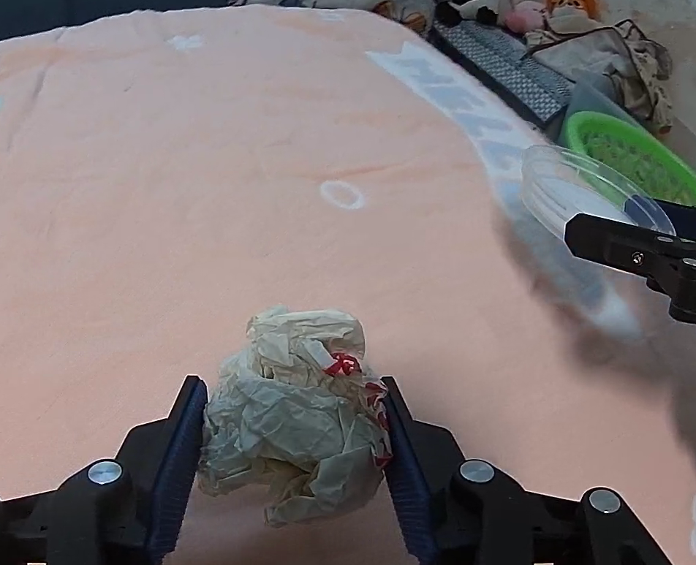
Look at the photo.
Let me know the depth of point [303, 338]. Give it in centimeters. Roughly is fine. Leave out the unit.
11
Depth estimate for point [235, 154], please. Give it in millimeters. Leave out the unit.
265
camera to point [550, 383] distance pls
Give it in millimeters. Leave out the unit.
199
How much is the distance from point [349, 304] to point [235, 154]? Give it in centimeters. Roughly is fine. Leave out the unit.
13
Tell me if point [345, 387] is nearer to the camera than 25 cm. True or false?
True.
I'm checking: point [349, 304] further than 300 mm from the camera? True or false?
False.
